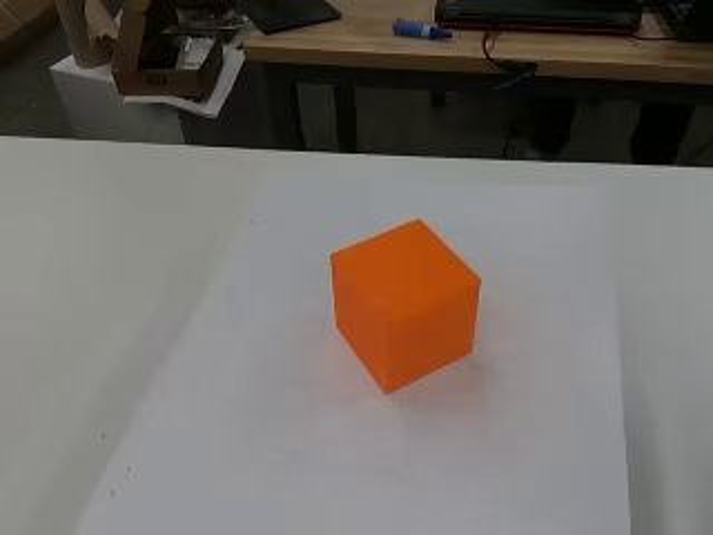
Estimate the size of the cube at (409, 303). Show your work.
True size ≈ 6.8 cm
Edges: (376, 236), (440, 366)
Size in the image = √((440 - 376)² + (366 - 236)²) = 145 px
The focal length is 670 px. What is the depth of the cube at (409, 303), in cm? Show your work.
Depth = focal length × true size / size in the image = 670 × 6.8 / 145 = 31.4 cm
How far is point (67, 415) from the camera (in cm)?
52.2
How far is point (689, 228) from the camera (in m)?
0.639
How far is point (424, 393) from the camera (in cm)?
31.1
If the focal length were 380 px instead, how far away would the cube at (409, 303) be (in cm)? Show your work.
Depth = focal length × true size / size in the image = 380 × 6.8 / 145 = 17.8 cm
